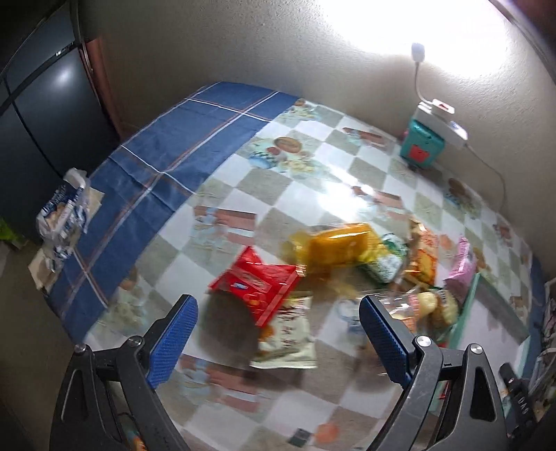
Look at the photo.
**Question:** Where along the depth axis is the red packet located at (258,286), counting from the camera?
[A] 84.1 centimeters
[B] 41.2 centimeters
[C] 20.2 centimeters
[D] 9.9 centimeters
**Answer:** [C] 20.2 centimeters

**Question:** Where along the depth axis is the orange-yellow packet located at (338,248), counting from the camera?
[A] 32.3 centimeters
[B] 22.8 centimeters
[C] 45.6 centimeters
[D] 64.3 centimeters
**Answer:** [B] 22.8 centimeters

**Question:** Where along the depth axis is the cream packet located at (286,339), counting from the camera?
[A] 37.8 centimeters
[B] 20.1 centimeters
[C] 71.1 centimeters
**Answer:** [B] 20.1 centimeters

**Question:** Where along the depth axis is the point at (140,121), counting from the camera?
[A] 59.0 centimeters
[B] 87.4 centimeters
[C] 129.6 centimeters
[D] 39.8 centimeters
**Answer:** [B] 87.4 centimeters

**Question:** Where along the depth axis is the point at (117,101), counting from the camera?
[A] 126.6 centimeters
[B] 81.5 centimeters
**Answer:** [B] 81.5 centimeters

